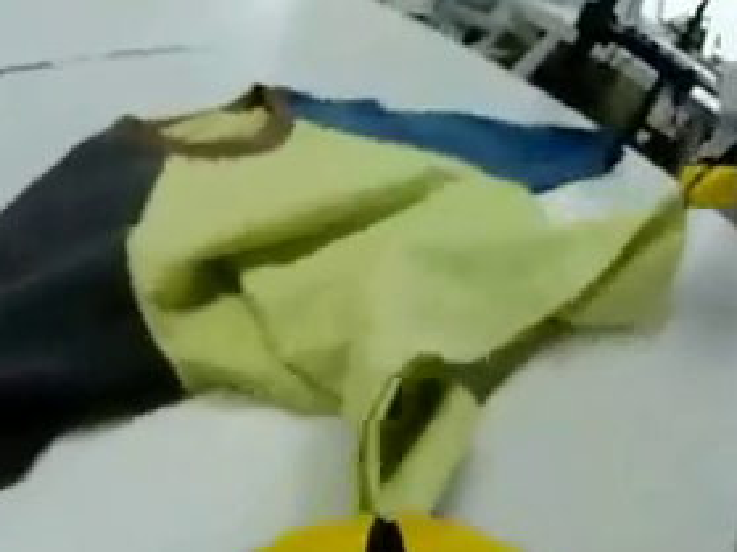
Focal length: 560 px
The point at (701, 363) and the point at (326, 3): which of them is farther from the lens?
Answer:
point at (326, 3)
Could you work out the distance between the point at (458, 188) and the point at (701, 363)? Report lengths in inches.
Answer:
8.4
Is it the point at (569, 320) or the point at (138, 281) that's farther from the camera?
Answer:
point at (569, 320)
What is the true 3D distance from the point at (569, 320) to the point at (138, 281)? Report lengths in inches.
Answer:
9.5
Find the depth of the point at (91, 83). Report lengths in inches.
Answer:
14.6
